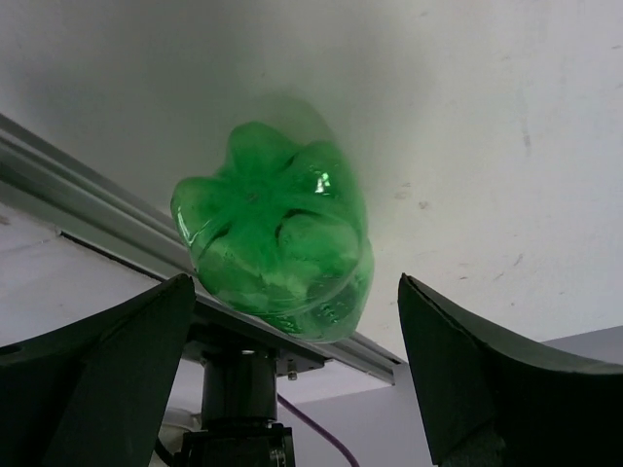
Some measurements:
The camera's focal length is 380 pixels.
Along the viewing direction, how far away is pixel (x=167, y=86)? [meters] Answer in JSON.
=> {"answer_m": 0.121}
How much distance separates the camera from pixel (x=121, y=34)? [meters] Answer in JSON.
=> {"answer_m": 0.106}
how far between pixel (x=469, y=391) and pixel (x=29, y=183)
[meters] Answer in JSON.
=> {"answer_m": 0.175}
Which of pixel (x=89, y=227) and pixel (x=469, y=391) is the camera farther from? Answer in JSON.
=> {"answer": "pixel (x=89, y=227)"}
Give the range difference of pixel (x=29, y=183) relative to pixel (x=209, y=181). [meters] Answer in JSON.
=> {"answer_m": 0.038}
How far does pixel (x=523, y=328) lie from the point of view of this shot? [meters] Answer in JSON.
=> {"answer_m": 0.367}
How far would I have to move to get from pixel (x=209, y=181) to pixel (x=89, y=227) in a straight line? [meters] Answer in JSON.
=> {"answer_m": 0.102}
